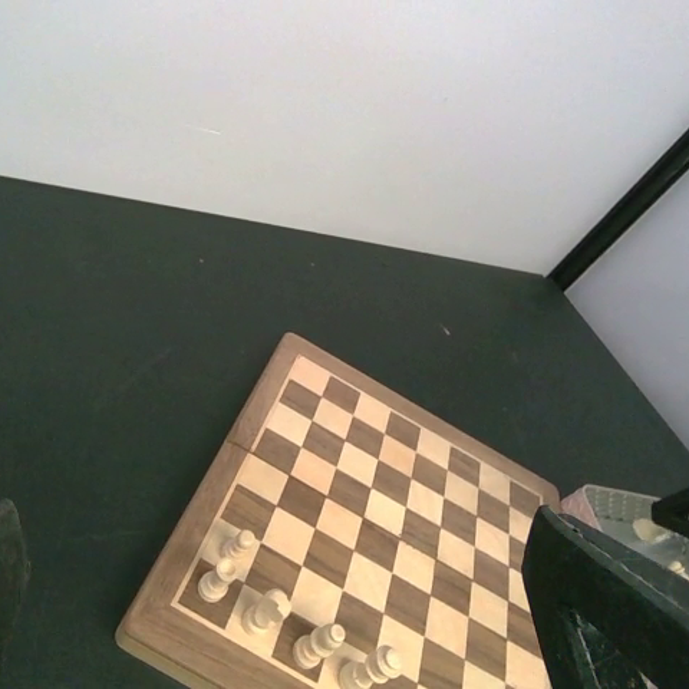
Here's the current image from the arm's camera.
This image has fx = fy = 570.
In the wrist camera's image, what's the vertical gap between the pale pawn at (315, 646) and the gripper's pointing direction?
7.9 in down

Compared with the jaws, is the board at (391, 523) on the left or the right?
right

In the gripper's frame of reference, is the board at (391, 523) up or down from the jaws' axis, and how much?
8.5 in down

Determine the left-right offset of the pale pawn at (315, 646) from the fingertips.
0.8 in right

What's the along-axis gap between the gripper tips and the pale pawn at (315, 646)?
5.1 in

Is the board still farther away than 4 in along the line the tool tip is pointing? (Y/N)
Y

